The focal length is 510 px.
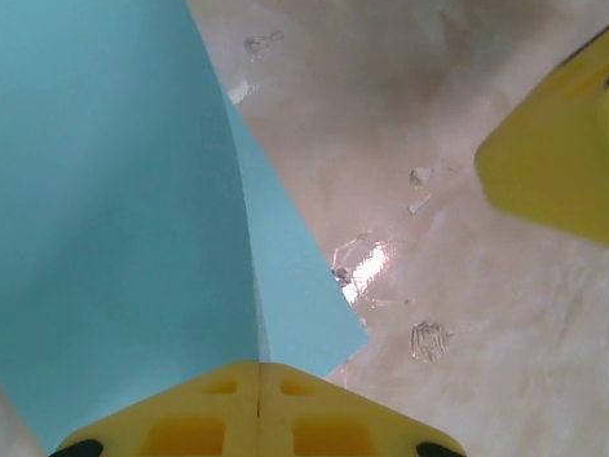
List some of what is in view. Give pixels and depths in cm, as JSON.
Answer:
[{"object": "sheet", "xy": [44, 146], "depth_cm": 13.1}]

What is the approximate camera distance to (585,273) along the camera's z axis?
0.708 ft

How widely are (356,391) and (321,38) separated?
0.12 m

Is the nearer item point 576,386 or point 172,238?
point 172,238

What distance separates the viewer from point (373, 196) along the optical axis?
17.4cm

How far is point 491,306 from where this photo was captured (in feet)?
0.64

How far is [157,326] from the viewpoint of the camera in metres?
0.14

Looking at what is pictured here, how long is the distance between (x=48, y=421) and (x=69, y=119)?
8.2 cm

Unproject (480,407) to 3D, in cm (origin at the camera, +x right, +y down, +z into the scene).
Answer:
(6.3, 6.4, 19.3)

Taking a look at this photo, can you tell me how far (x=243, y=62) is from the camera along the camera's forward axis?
0.507ft

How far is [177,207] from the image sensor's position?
0.15 m

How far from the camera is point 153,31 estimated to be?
142mm

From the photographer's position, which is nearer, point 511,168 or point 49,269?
point 511,168

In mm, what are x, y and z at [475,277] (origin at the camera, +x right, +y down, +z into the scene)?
(62, 18, 192)

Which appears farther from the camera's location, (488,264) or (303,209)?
(488,264)

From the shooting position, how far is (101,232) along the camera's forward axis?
0.450 feet

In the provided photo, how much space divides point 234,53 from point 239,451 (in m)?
0.12

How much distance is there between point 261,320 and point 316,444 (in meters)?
0.09
